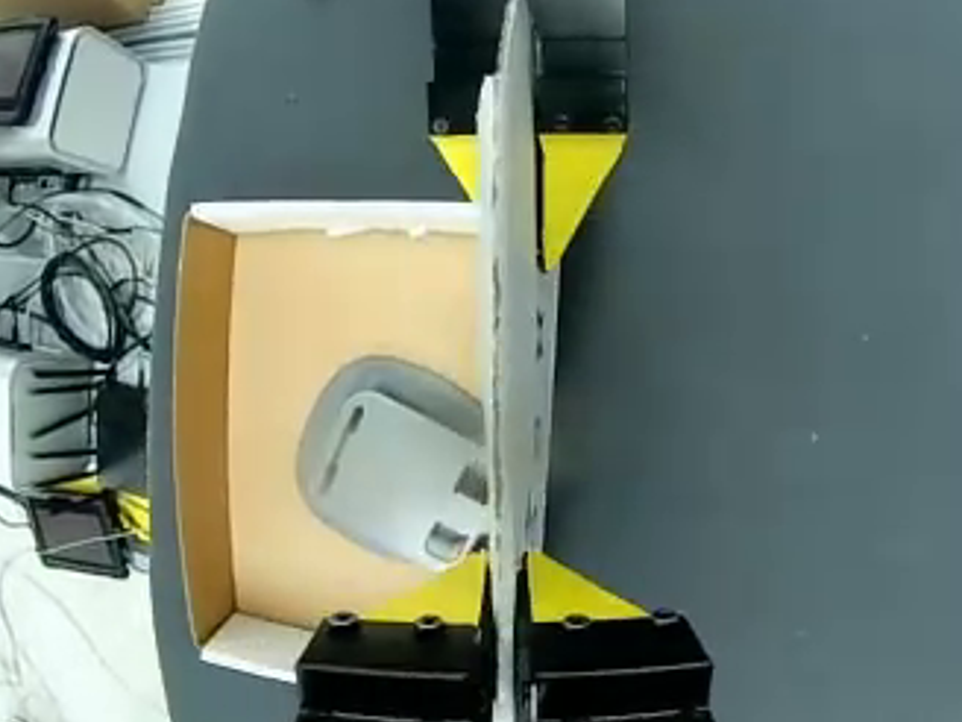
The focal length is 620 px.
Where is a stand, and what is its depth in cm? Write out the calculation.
Pixel: (394, 468)
Edges: (391, 359), (391, 556)
Apparent size = 556 − 359 = 197 px
Actual size ≈ 8.3 cm
Depth = focal length × actual size ÷ apparent size = 620 × 8.3 ÷ 197 = 26.1 cm
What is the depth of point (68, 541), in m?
0.997
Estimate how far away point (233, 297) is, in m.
0.262
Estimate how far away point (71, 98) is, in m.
0.755
